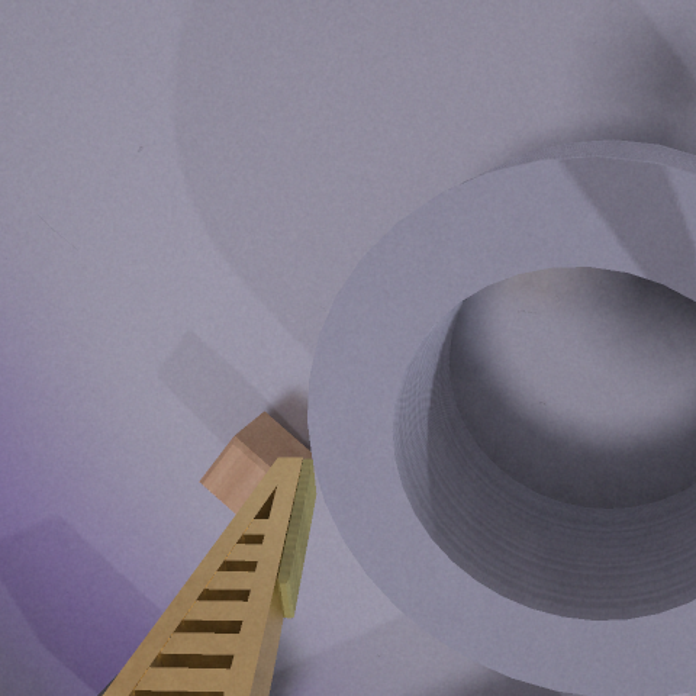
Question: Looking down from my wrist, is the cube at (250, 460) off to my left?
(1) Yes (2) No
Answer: (1) Yes

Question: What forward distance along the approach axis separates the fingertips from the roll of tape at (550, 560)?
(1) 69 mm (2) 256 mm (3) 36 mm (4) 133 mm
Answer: (3) 36 mm

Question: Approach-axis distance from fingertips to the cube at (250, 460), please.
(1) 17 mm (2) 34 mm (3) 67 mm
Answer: (3) 67 mm

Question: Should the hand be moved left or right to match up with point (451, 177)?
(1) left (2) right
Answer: (1) left

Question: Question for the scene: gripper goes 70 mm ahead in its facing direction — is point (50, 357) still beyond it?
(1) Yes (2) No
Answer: (1) Yes

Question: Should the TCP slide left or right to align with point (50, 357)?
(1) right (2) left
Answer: (2) left

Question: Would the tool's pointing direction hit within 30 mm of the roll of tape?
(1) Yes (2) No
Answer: (2) No

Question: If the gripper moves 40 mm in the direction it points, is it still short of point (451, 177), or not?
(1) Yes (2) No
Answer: (1) Yes

